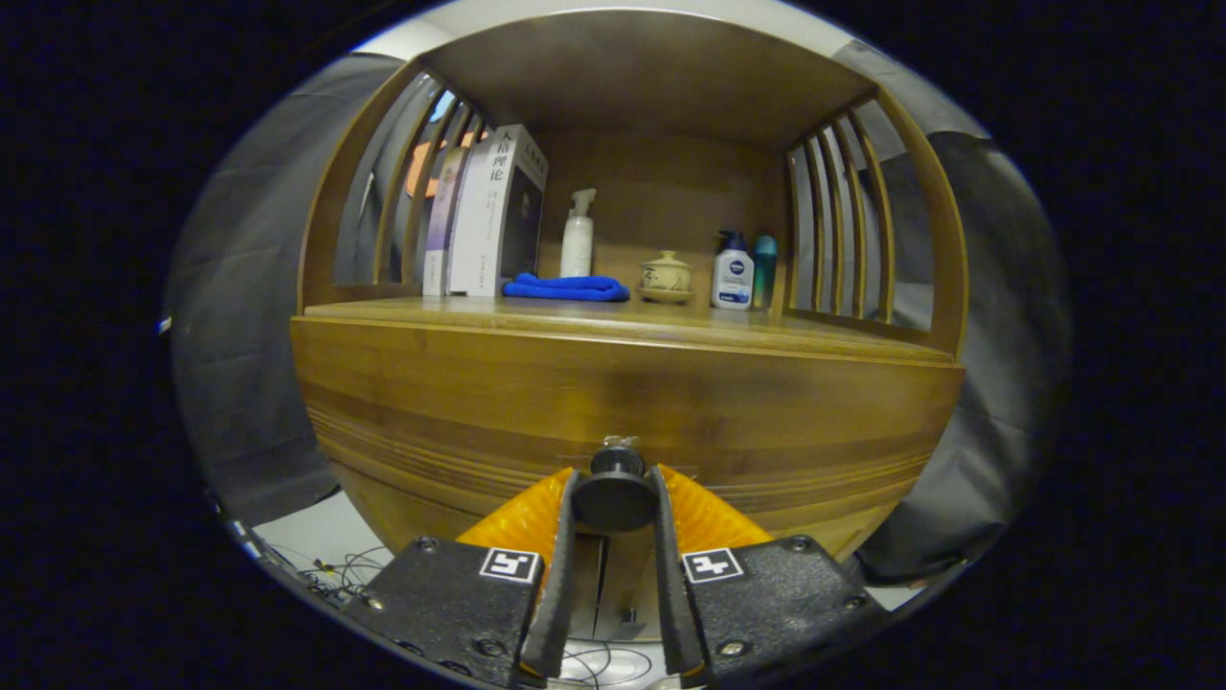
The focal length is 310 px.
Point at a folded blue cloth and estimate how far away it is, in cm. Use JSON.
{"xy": [570, 287], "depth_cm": 34.0}
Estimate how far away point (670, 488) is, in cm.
12.0
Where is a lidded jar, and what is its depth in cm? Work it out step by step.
Location: (666, 276)
Endpoints: (641, 274), (691, 279)
Apparent size = sqrt((691 - 641)**2 + (279 - 274)**2) = 50 px
Actual size ~ 6.8 cm
Distance from the camera = focal length * actual size / apparent size = 310 * 6.8 / 50 = 42.2 cm
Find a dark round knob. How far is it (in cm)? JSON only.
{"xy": [614, 494], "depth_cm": 11.0}
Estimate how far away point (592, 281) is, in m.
0.340
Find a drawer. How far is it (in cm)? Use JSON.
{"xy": [623, 412], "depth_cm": 14.8}
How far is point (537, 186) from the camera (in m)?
0.393
